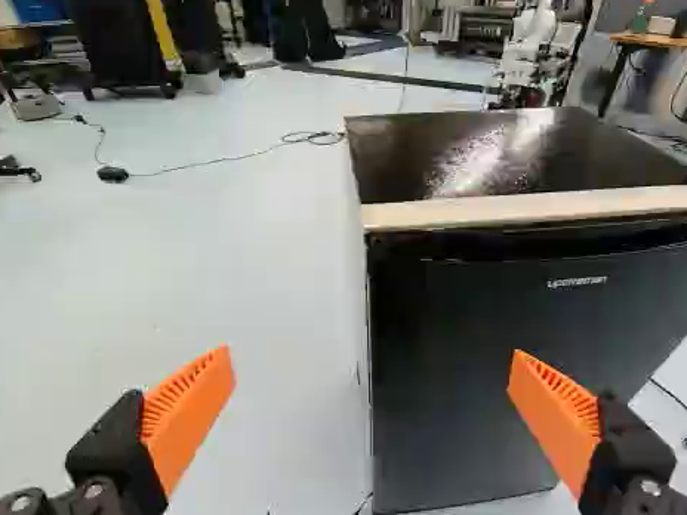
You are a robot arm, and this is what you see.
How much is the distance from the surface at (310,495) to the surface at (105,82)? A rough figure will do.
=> Straight line: 4.4 m.
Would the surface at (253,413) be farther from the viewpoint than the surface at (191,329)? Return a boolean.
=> False
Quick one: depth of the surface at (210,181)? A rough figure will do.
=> The depth is 2.3 m.
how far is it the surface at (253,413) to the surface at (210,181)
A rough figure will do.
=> Looks like 1.7 m.
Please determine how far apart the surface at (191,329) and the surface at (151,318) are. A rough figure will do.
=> Straight line: 0.2 m.
